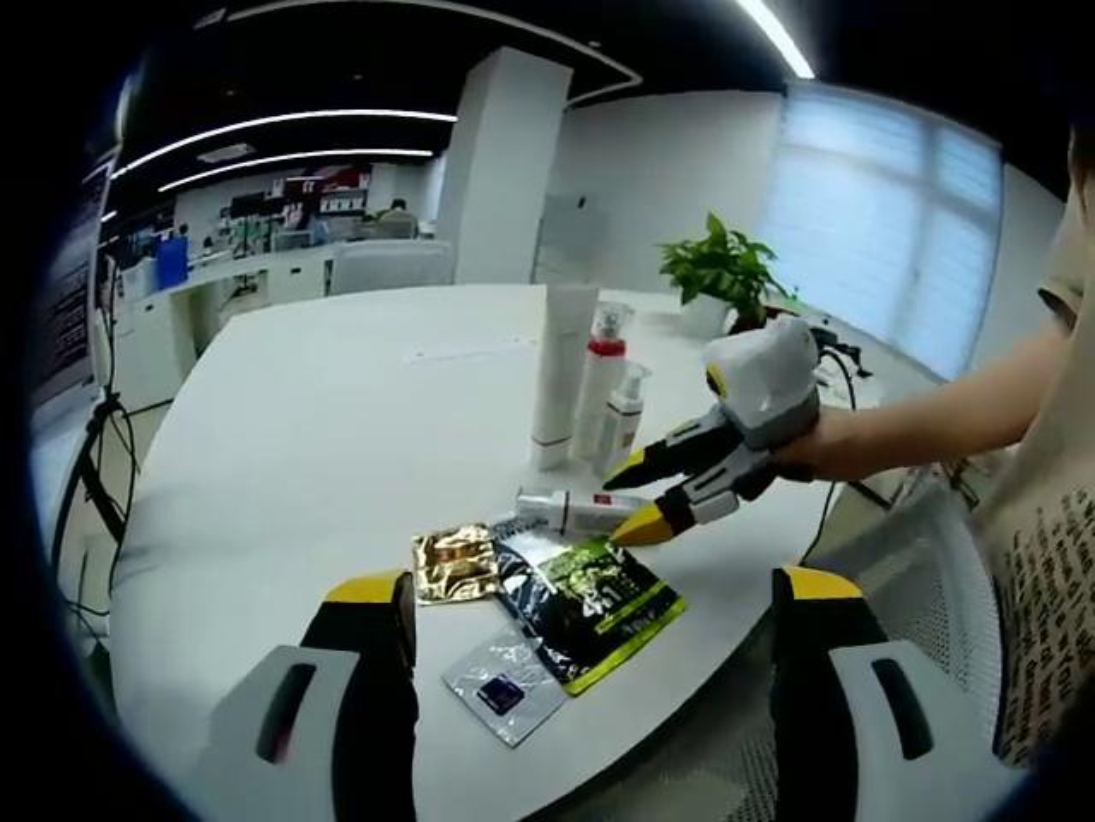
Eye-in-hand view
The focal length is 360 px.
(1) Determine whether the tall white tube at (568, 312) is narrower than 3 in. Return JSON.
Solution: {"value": true}
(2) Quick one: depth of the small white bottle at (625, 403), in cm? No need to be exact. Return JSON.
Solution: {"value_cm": 33}
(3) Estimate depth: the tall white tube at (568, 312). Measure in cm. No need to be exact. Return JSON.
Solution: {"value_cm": 29}
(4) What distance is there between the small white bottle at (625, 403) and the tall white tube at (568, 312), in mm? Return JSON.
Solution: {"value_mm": 95}
